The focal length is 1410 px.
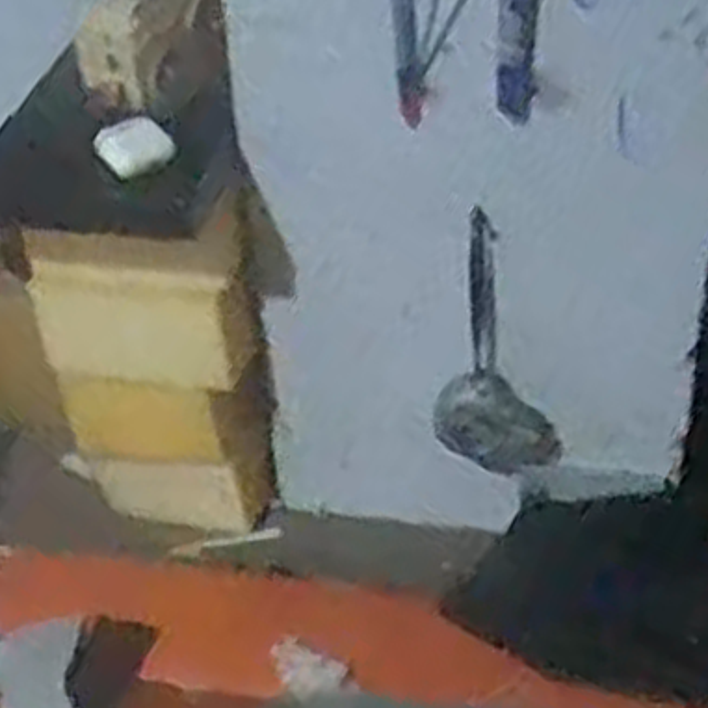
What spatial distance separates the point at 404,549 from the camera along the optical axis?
3.839 feet

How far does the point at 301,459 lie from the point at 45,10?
40.1 cm

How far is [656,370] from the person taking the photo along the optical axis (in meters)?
1.028

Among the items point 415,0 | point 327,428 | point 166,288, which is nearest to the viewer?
point 415,0

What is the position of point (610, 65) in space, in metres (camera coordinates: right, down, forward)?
(0.157, -0.175, 0.876)

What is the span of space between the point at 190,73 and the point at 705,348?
16.18 inches

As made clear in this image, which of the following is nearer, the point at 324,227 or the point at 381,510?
the point at 324,227

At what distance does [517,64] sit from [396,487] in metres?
0.379

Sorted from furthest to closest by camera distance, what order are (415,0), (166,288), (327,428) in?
(327,428)
(166,288)
(415,0)

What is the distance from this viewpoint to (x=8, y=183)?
1.085 meters

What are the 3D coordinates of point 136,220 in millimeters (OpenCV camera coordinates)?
(-158, -97, 1037)

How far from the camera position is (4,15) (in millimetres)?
1135

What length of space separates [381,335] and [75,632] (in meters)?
0.310

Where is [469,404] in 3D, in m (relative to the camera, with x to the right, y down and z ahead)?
(0.085, 0.037, 1.039)

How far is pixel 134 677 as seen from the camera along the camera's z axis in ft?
3.290

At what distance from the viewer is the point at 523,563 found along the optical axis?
1145 millimetres

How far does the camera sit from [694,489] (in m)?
1.069

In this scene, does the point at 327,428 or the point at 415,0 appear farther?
the point at 327,428

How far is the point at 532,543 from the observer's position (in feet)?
3.702

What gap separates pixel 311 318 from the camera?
103.1 cm

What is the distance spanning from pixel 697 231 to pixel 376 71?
243mm

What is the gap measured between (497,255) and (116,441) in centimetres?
33.4

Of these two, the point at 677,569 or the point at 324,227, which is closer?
the point at 324,227
